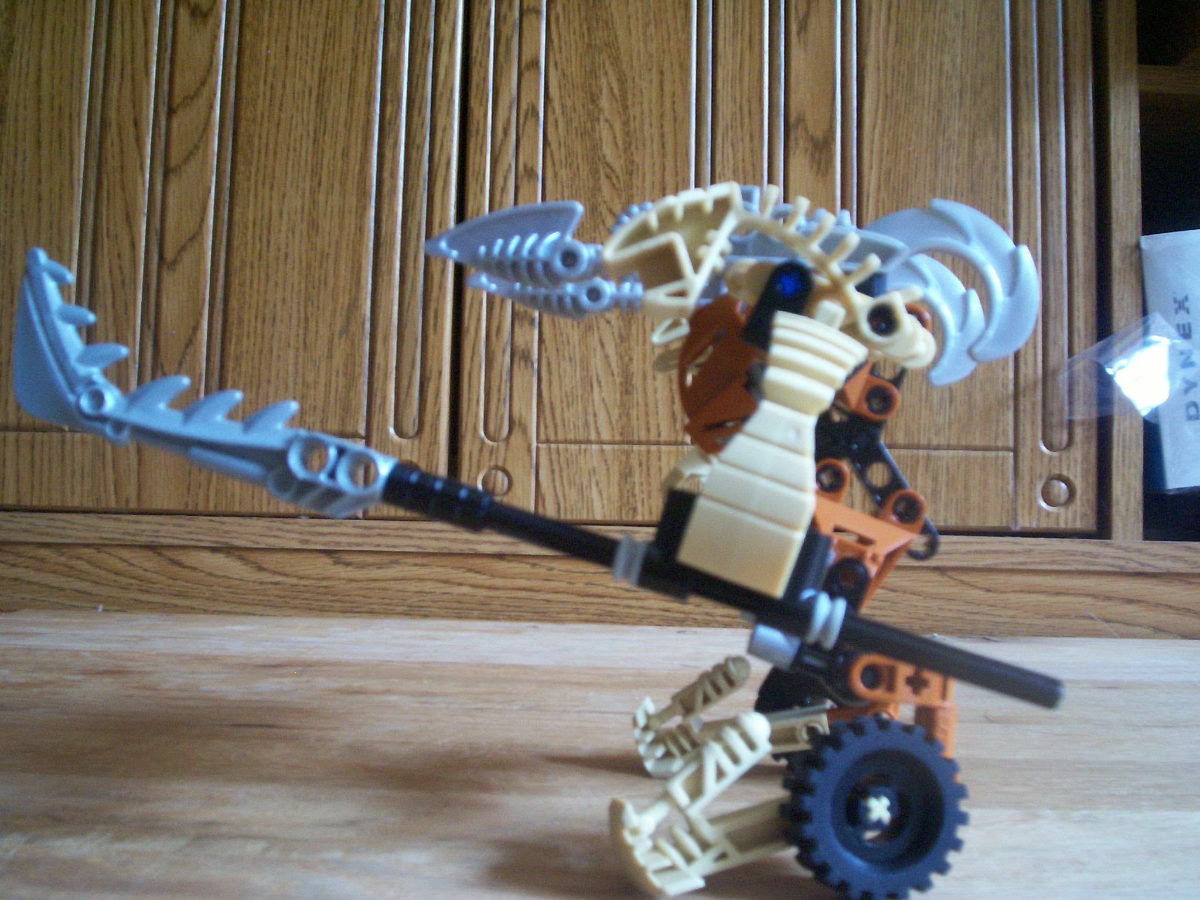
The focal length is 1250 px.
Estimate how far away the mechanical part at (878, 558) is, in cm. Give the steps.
Endpoints: (817, 462), (949, 757)
True span ~ 6.3 cm
Apparent span = sqrt((949 - 817)**2 + (757 - 462)**2) = 323 px
Distance from the camera = focal length * true span / apparent span = 1250 * 6.3 / 323 = 24.4 cm
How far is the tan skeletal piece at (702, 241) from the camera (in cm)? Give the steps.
Endpoints: (601, 259), (910, 292)
True span ~ 6.0 cm
Apparent span = sqrt((910 - 601)**2 + (292 - 259)**2) = 311 px
Distance from the camera = focal length * true span / apparent span = 1250 * 6.0 / 311 = 24.1 cm
